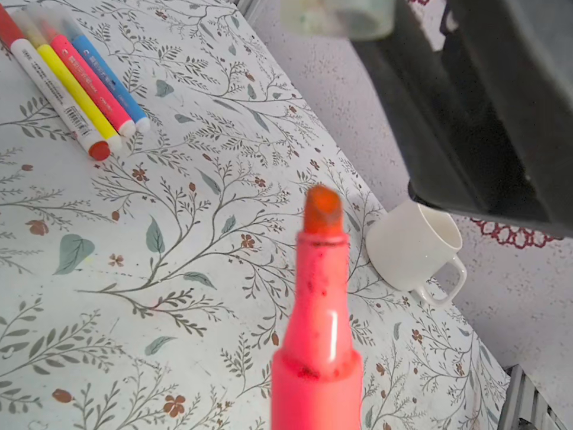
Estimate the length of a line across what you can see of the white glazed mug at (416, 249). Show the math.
Physical span ≈ 12.7 cm
Edge pixels: (370, 228), (466, 272)
Apparent span = √((466 − 370)² + (272 − 228)²) = 106 px
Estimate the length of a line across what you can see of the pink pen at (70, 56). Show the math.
Physical span ≈ 13.8 cm
Edge pixels: (29, 4), (132, 135)
Apparent span = √((132 − 29)² + (135 − 4)²) = 167 px
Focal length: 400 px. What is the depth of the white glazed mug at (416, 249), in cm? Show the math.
Depth = focal length × physical span ÷ apparent span = 400 × 12.7 ÷ 106 = 47.9 cm
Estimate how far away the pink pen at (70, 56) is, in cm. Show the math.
Depth = focal length × physical span ÷ apparent span = 400 × 13.8 ÷ 167 = 33.1 cm
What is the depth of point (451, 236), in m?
0.496
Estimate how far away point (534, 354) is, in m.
0.611
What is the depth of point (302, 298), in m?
0.061
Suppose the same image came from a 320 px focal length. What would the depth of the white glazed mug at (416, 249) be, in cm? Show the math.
Depth = focal length × physical span ÷ apparent span = 320 × 12.7 ÷ 106 = 38.3 cm
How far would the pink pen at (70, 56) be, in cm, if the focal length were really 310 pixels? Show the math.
Depth = focal length × physical span ÷ apparent span = 310 × 13.8 ÷ 167 = 25.6 cm
